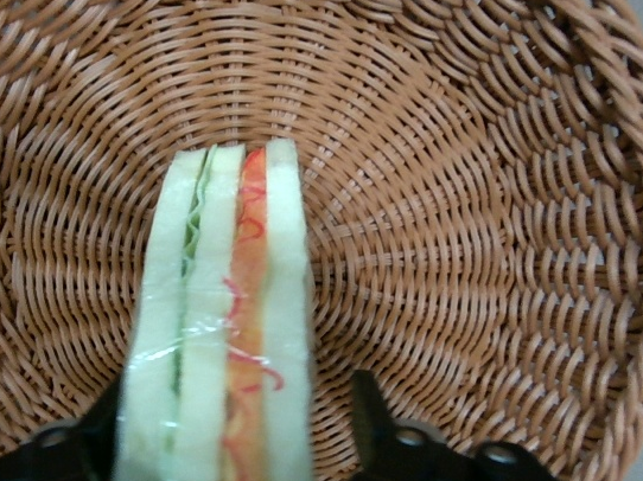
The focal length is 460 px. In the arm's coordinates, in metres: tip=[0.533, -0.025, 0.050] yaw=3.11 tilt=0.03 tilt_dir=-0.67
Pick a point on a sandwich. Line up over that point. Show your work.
Sandwich: pixel (228, 339)
Spot straight below the gripper: (250, 385)
Gap right in the image ~ -0.001 m
Gap up in the image ~ 0.032 m
Image right, in the arm's axes = (cos(yaw), sin(yaw)) = (cos(3.11), sin(3.11)) = (-1.000, 0.032)
Image up, in the arm's axes = (-sin(yaw), cos(yaw)) = (-0.032, -1.000)
Move = gap right * image right + gap up * image up = -0.001 * (-1.000, 0.032) + 0.032 * (-0.032, -1.000) = (0.000, -0.032) m
Goal = tip + move = (0.533, -0.025) + (0.000, -0.032) = (0.533, -0.057) m
Distance to move = sqrt(0.000**2 + (-0.032)**2) = 0.032 m
Lined up before moving (within 0.02 m)? 0.032 >= 0.02, so no
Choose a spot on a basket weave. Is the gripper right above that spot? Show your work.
Basket weave: pixel (471, 184)
Spot straight below the gripper: (250, 385)
Gap right in the image ~ 0.089 m
Gap up in the image ~ 0.070 m
Image right, in the arm's axes = (cos(yaw), sin(yaw)) = (cos(3.11), sin(3.11)) = (-1.000, 0.032)
Image up, in the arm's axes = (-sin(yaw), cos(yaw)) = (-0.032, -1.000)
Move = gap right * image right + gap up * image up = 0.089 * (-1.000, 0.032) + 0.070 * (-0.032, -1.000) = (-0.091, -0.067) m
Goal = tip + move = (0.533, -0.025) + (-0.091, -0.067) = (0.442, -0.092) m
Distance to move = sqrt((-0.091)**2 + (-0.067)**2) = 0.113 m
Lined up (within 0.02 m)? 0.113 >= 0.02, so no
